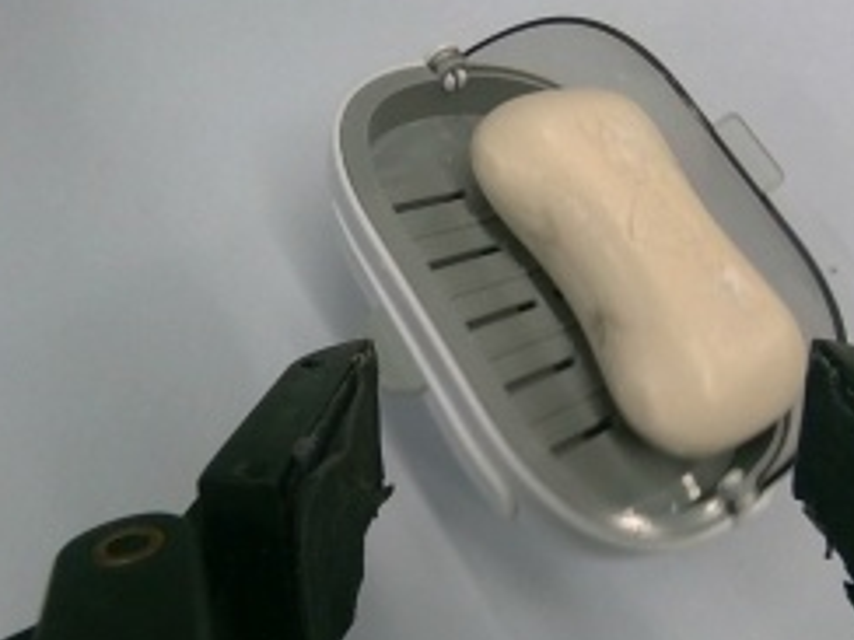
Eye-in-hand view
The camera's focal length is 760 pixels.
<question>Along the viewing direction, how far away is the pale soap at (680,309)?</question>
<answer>15.6 centimeters</answer>
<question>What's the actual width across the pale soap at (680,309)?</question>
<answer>3.7 centimeters</answer>
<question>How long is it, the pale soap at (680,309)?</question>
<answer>9.2 centimeters</answer>
